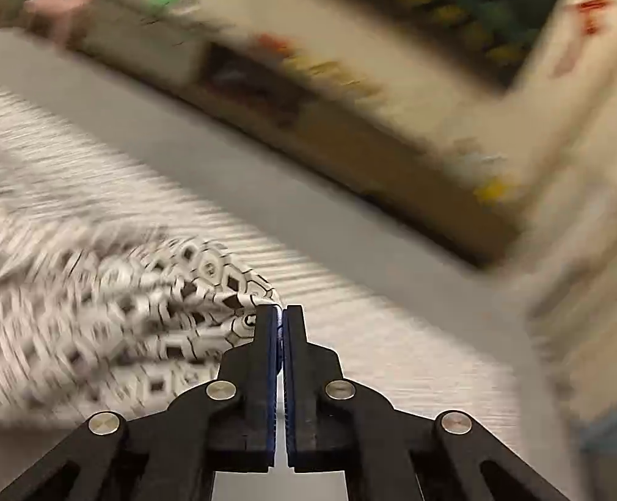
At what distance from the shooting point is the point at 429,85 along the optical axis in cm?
178.3

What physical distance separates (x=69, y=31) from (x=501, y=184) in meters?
2.549

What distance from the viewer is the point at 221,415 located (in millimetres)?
75

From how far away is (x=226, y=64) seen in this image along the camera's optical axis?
1546 millimetres

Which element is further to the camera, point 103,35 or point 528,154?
point 528,154

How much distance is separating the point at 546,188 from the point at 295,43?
162.9 cm

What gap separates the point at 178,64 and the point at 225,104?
298mm

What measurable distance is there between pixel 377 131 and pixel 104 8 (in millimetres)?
1478

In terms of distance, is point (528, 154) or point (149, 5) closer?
point (149, 5)

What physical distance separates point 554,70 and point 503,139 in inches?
21.78

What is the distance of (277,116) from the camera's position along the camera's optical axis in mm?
1677

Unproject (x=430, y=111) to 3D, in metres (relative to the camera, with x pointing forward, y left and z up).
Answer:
(1.853, -0.668, 0.731)

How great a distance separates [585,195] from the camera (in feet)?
5.598

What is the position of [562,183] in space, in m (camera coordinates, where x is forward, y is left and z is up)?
(1.792, -1.482, 0.346)

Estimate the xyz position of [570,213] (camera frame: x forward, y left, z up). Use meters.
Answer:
(1.782, -1.521, 0.174)

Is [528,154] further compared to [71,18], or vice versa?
[528,154]

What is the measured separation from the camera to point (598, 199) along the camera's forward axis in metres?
1.648

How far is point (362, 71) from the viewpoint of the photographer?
176.2 cm

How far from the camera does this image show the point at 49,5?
131.6 centimetres

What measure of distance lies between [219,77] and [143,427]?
176.7 centimetres

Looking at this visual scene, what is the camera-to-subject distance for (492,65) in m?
1.658
